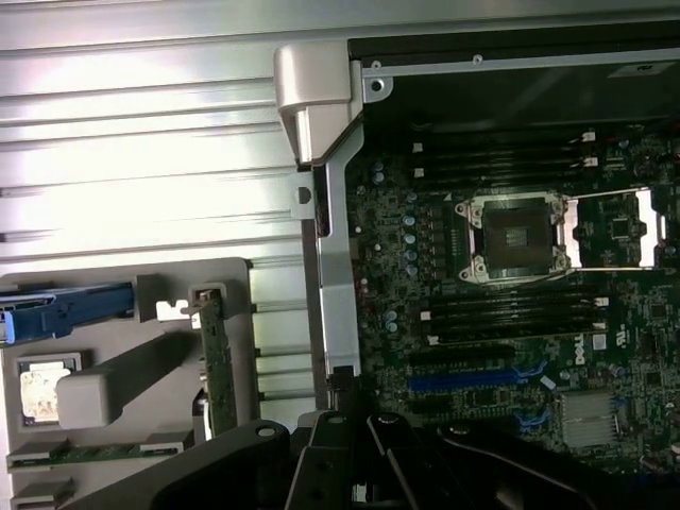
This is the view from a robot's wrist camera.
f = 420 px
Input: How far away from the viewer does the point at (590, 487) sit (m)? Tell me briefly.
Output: In camera coordinates, the point at (590, 487) has a depth of 0.077m.
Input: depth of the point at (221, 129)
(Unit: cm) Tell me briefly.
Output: The point at (221, 129) sits 36.8cm from the camera.
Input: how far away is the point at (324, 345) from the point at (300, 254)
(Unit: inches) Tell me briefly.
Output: The point at (300, 254) and the point at (324, 345) are 6.9in apart.
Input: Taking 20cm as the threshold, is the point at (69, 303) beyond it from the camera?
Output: Yep
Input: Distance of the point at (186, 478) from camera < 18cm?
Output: Yep
